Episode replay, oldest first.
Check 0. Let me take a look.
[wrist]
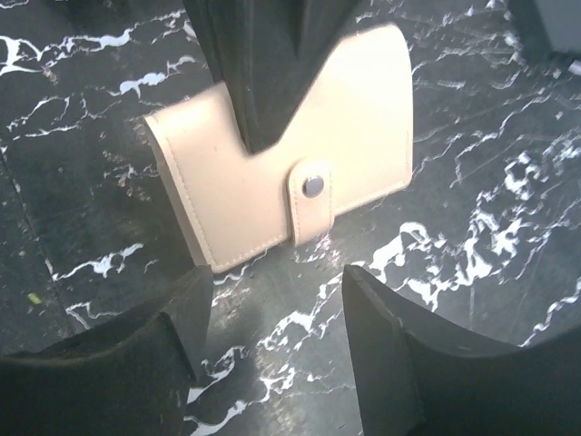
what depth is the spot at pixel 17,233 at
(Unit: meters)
The spot at pixel 17,233 sits 0.192 m from the camera.
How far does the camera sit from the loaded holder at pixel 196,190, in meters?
The loaded holder at pixel 196,190 sits 0.142 m from the camera.
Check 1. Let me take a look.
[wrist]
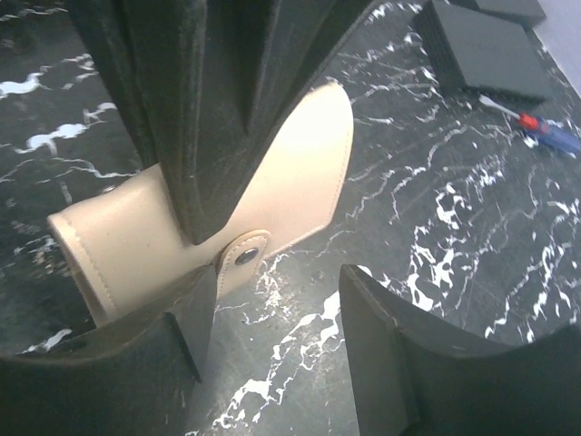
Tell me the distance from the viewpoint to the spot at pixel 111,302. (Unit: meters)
The image puts the spot at pixel 111,302 at a depth of 0.111 m.
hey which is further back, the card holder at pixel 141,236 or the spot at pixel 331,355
Comparing the card holder at pixel 141,236 with the spot at pixel 331,355, the object at greater depth is the spot at pixel 331,355.
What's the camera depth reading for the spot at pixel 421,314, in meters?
The camera sees the spot at pixel 421,314 at a depth of 0.091 m.
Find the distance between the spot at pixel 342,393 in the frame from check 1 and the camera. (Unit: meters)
The spot at pixel 342,393 in the frame from check 1 has a depth from the camera of 0.228 m.
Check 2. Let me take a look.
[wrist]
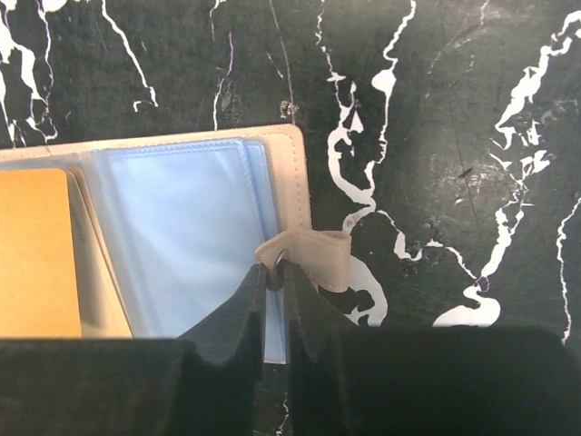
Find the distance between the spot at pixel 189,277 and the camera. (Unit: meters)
The distance between the lens and the spot at pixel 189,277 is 0.163 m.
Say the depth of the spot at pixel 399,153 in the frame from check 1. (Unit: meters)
The range from the camera to the spot at pixel 399,153 in the frame from check 1 is 0.327 m.
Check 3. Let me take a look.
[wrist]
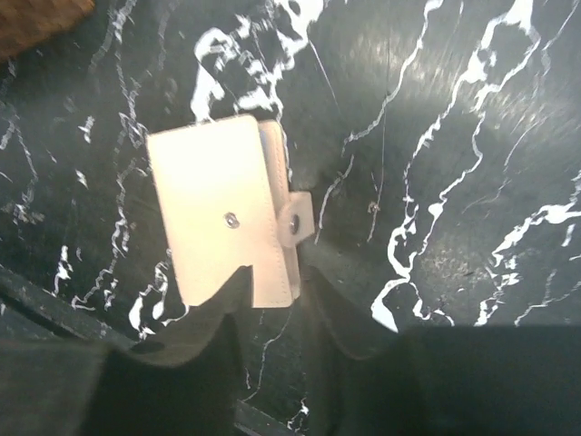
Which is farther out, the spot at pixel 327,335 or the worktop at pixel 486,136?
Seen from the camera, of the spot at pixel 327,335 and the worktop at pixel 486,136 the further one is the worktop at pixel 486,136.
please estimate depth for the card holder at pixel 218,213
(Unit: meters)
From where the picture was taken, the card holder at pixel 218,213 is about 0.214 m away.
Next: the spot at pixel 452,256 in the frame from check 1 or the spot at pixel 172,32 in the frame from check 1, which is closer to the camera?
When the spot at pixel 452,256 in the frame from check 1 and the spot at pixel 172,32 in the frame from check 1 are compared by distance to the camera, the closer is the spot at pixel 172,32 in the frame from check 1.
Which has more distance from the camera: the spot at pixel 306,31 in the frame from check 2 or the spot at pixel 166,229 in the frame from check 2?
From the camera's viewpoint, the farther of the spot at pixel 166,229 in the frame from check 2 and the spot at pixel 306,31 in the frame from check 2 is the spot at pixel 166,229 in the frame from check 2.
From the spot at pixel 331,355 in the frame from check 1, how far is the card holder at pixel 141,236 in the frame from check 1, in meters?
In the real scene, the spot at pixel 331,355 in the frame from check 1 and the card holder at pixel 141,236 in the frame from check 1 are separated by 0.162 m, point to point.
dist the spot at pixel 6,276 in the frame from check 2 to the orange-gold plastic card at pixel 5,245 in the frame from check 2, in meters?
From the spot at pixel 6,276 in the frame from check 2 to the orange-gold plastic card at pixel 5,245 in the frame from check 2 it is 0.011 m.
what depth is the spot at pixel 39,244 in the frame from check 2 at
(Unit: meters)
The distance from the camera to the spot at pixel 39,244 in the frame from check 2 comes out to 0.134 m.
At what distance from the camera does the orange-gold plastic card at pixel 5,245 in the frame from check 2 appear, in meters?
From the lens, the orange-gold plastic card at pixel 5,245 in the frame from check 2 is about 0.128 m away.
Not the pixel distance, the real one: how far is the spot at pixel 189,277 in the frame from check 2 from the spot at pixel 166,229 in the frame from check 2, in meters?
The direct distance between the spot at pixel 189,277 in the frame from check 2 and the spot at pixel 166,229 in the frame from check 2 works out to 0.023 m.
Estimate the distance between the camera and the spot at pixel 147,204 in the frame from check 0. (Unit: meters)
The depth of the spot at pixel 147,204 in the frame from check 0 is 0.216 m.
